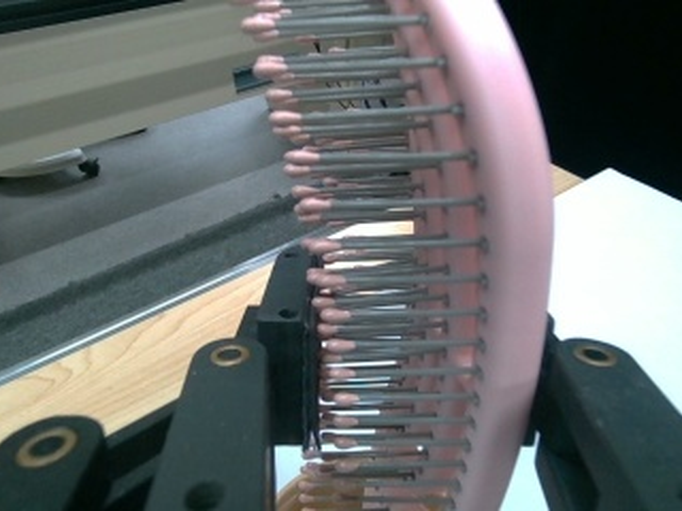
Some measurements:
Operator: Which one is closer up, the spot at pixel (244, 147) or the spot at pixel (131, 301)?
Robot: spot at pixel (131, 301)
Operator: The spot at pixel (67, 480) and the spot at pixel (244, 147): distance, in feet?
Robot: 5.9
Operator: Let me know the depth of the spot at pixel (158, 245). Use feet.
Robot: 4.4
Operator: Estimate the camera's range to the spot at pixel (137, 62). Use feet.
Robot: 3.7
